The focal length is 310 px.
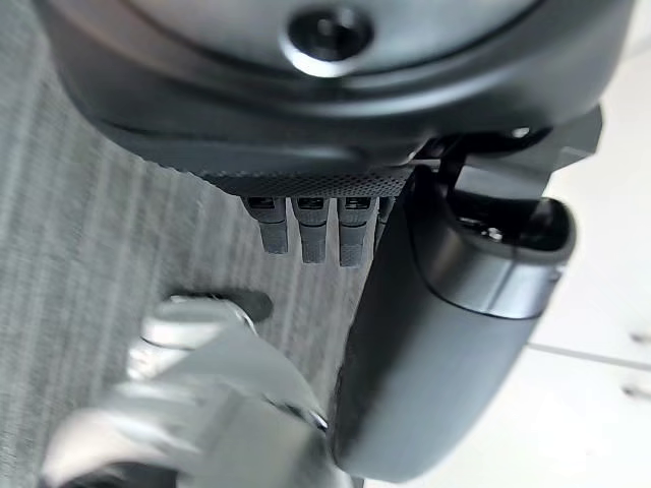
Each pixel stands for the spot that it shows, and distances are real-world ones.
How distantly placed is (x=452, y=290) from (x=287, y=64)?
4.7 cm

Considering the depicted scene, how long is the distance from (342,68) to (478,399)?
70 millimetres

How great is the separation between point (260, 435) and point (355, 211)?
12.1 centimetres

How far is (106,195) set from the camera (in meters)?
0.518

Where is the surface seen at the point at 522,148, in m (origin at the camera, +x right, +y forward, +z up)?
(0.033, 0.057, 0.020)

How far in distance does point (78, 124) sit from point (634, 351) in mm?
962

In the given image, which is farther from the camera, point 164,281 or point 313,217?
point 164,281

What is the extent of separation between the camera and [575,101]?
0.164ft

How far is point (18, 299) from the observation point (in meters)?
0.479

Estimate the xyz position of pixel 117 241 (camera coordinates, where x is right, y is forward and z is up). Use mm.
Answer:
(-382, 527, 27)

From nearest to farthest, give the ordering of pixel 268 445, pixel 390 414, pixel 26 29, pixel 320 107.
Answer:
pixel 320 107 → pixel 390 414 → pixel 268 445 → pixel 26 29

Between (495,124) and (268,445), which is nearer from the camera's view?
(495,124)

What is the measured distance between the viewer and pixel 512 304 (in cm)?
5.6

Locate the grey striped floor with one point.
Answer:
(82, 254)

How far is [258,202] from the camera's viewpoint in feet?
0.418

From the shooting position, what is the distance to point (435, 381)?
0.067 metres

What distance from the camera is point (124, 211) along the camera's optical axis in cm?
52.9

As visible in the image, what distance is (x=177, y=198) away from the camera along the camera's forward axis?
0.557 m
